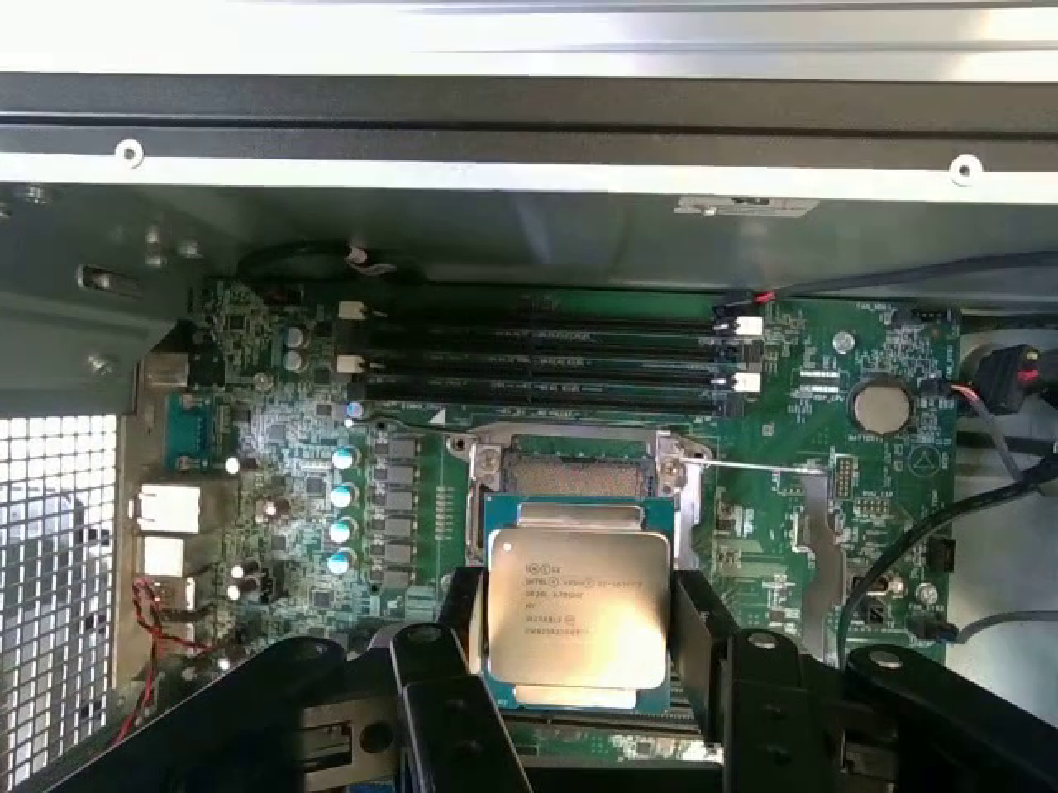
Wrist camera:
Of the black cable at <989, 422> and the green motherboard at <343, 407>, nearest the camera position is the black cable.
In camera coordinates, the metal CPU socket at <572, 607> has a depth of 14.2 cm.
